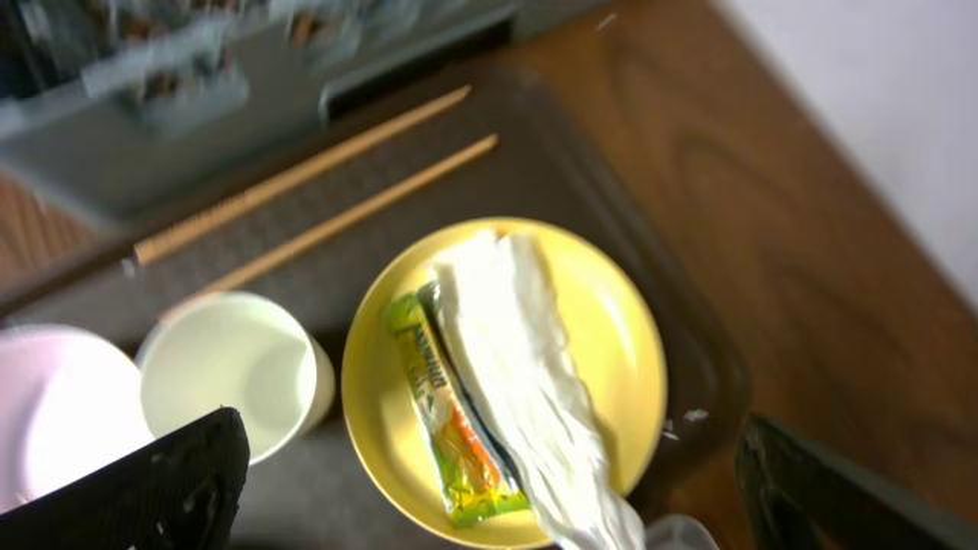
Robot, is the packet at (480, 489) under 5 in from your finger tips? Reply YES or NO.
NO.
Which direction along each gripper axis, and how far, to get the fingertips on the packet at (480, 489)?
Left: 0.1 in / down: 6.0 in / forward: 5.0 in.
